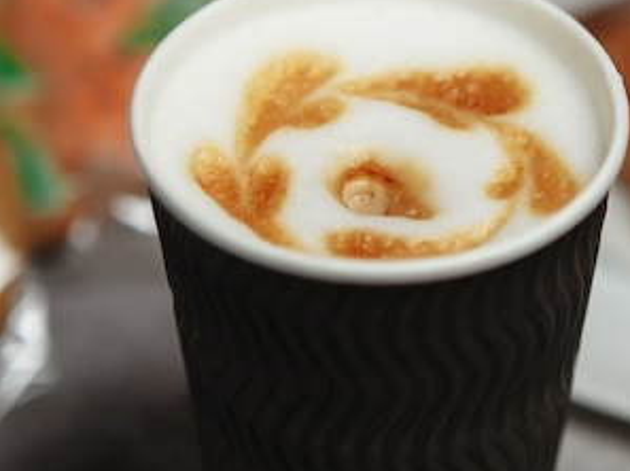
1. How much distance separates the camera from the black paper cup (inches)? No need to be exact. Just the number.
16
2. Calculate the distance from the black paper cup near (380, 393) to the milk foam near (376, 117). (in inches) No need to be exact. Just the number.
2
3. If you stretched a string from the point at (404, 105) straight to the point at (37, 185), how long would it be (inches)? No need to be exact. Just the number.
7
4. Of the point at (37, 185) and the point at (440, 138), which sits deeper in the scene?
point at (37, 185)
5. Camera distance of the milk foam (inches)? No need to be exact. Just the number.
17
